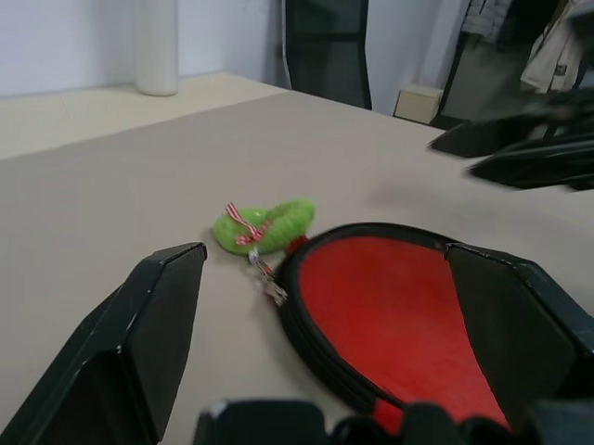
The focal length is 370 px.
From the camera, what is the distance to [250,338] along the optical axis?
0.688ft

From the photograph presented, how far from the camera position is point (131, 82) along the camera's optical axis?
0.674 metres

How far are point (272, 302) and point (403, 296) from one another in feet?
0.287

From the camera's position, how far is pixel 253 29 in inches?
37.82

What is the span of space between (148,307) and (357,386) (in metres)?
0.139

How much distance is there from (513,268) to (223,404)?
62 mm

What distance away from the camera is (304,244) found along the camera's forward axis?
270mm

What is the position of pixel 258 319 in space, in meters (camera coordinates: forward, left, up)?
(0.223, 0.023, -0.058)

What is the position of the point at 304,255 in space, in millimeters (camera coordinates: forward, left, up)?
(258, -6, -21)

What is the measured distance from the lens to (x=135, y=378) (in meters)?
0.062

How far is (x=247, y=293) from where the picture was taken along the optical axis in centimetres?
24.0

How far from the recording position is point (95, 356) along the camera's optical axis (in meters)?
0.057

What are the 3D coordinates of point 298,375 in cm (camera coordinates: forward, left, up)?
(19.4, -0.1, -8.1)

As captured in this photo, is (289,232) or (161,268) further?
(289,232)

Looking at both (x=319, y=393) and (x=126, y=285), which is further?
(x=319, y=393)

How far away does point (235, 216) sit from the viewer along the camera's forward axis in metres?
0.285

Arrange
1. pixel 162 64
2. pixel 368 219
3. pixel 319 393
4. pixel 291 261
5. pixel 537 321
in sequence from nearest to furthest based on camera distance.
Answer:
pixel 537 321 < pixel 319 393 < pixel 291 261 < pixel 368 219 < pixel 162 64

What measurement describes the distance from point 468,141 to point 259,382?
0.231m

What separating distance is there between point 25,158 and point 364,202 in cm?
34.7

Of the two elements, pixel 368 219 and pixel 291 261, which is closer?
pixel 291 261

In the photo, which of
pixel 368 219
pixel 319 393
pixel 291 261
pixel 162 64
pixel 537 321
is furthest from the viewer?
pixel 162 64

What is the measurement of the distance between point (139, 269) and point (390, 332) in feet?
0.569

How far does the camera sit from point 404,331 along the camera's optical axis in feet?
0.711
